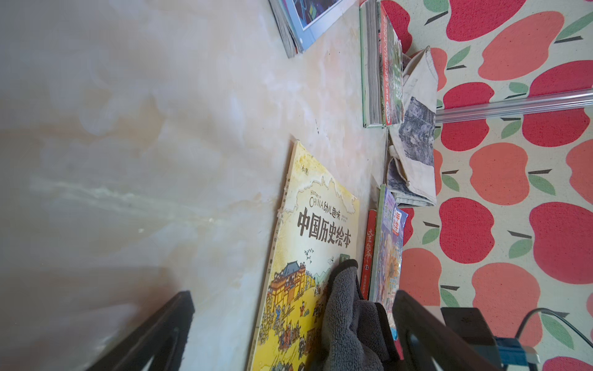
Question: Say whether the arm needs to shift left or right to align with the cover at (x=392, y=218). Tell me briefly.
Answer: Going by the photo, right.

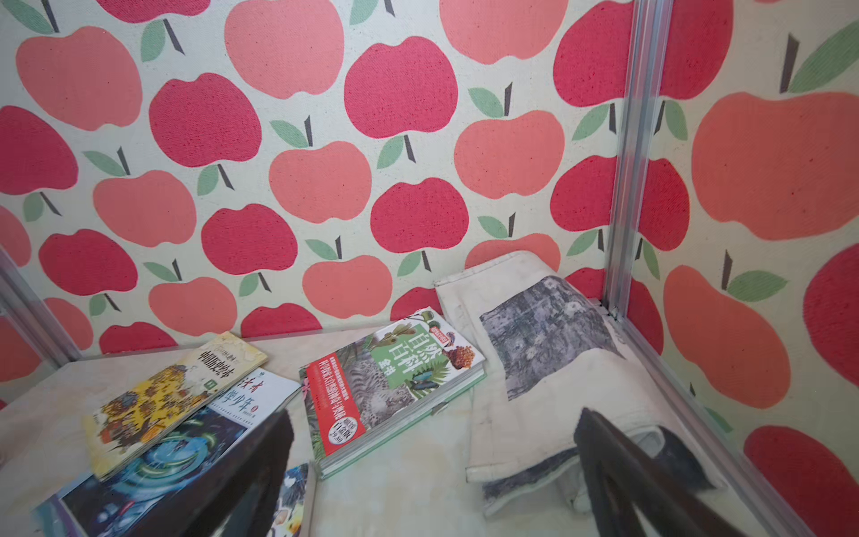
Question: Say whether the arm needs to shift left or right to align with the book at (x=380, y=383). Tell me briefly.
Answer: Going by the photo, left.

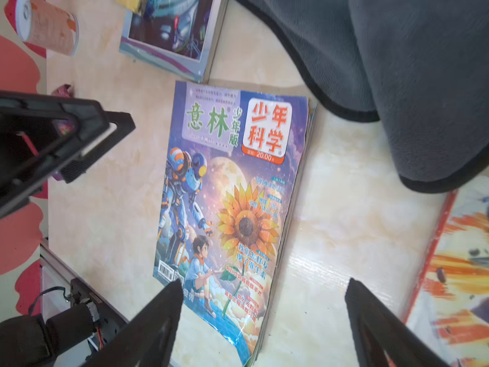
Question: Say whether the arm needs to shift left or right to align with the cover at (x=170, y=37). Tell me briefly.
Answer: Going by the photo, left.

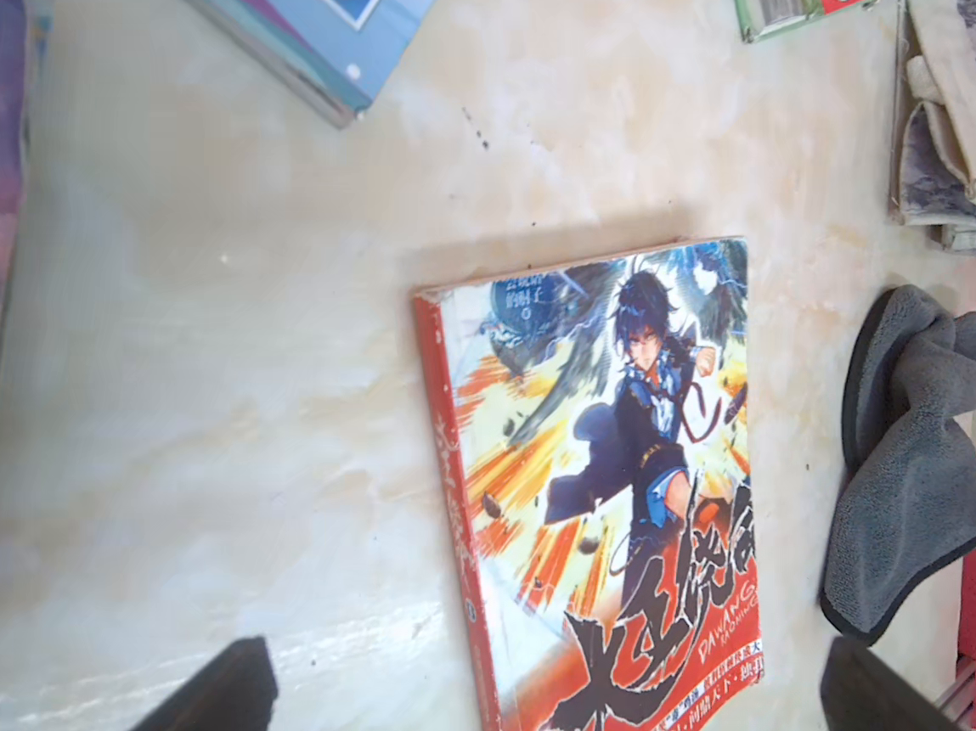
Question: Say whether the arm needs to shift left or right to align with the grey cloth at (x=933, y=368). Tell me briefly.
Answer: Going by the photo, right.

